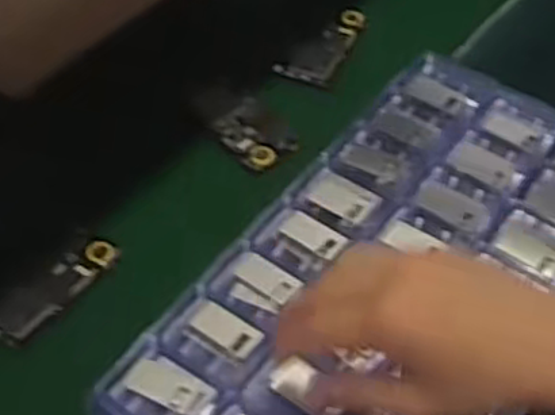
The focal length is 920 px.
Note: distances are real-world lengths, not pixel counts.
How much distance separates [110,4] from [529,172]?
0.554 m

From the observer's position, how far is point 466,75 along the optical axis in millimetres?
726

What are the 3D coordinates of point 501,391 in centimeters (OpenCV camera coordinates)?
(10.4, 8.6, 42.2)

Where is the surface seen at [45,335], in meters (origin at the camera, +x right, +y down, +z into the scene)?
(-0.186, 0.104, 0.749)

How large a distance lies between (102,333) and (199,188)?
0.164 m

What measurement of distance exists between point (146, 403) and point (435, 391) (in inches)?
7.84

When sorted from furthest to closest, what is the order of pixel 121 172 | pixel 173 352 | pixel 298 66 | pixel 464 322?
1. pixel 298 66
2. pixel 121 172
3. pixel 173 352
4. pixel 464 322

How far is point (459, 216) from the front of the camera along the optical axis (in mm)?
628

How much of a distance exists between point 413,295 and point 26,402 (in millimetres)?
400

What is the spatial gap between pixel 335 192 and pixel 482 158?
116 millimetres

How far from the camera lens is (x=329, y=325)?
1.450 feet

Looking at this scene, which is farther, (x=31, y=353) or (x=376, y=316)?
(x=31, y=353)

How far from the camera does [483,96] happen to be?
2.321 feet

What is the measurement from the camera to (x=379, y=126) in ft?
2.262

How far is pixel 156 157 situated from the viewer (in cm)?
85.0

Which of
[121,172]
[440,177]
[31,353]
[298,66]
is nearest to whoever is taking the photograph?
[440,177]

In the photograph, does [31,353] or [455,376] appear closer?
[455,376]

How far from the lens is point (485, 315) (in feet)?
1.363

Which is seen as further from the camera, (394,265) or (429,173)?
(429,173)

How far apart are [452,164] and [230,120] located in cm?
28.9

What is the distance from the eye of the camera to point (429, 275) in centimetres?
42.4

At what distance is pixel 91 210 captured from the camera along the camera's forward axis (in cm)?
81.9

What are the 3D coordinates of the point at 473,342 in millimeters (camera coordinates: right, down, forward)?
(90, 62, 417)
